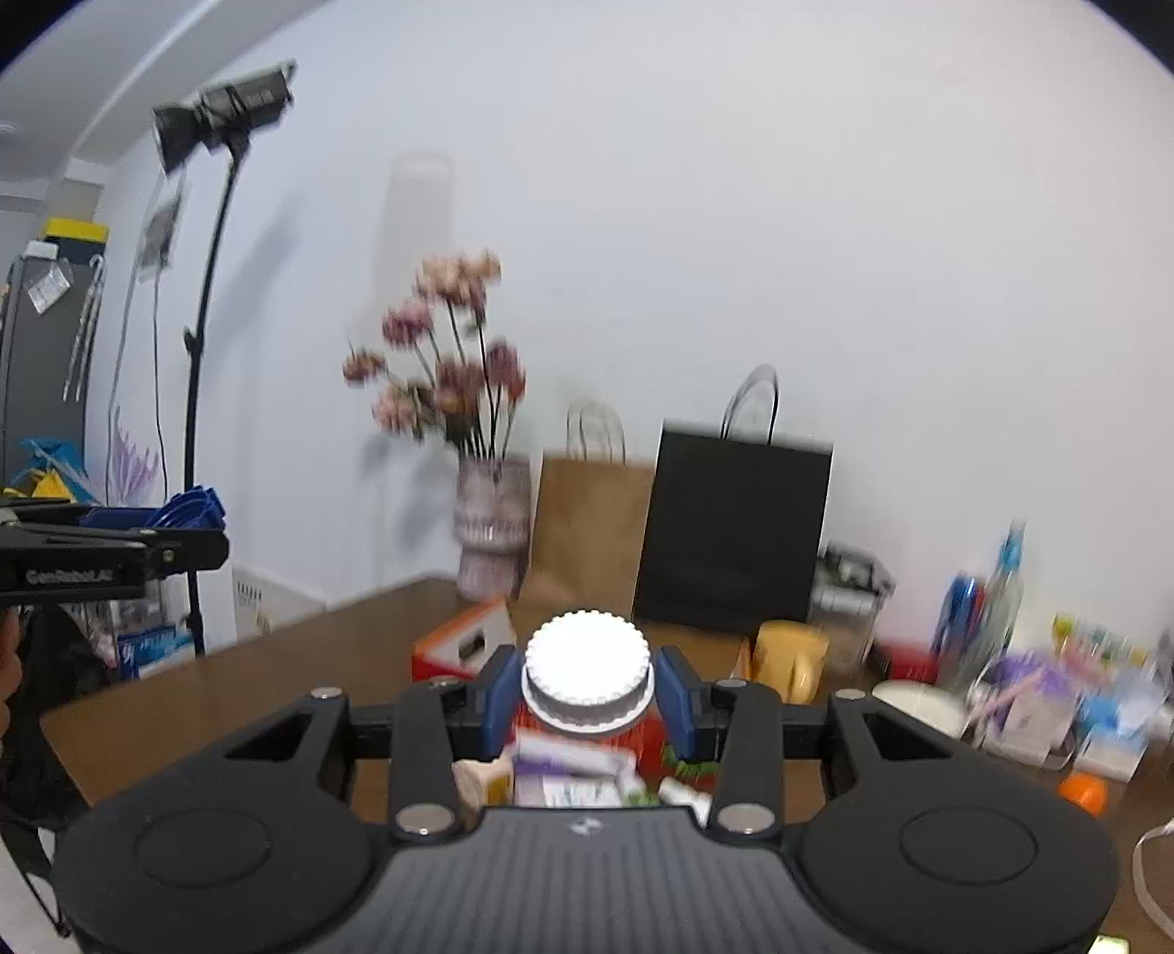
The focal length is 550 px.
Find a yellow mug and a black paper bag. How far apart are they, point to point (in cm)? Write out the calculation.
Yellow mug: at (789, 650), depth ≈ 63.5 cm
Black paper bag: at (735, 511), depth ≈ 75.7 cm
Gap in the image plane ≈ 17.9 cm
Depth gap = 75.7 − 63.5 = 12.2 cm
Straight-line distance = √(gap in the image plane² + depth gap²) = √(17.9² + 12.2²) = 21.7 cm
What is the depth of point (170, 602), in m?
1.540
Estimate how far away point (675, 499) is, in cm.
79.0
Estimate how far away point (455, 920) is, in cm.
3.9
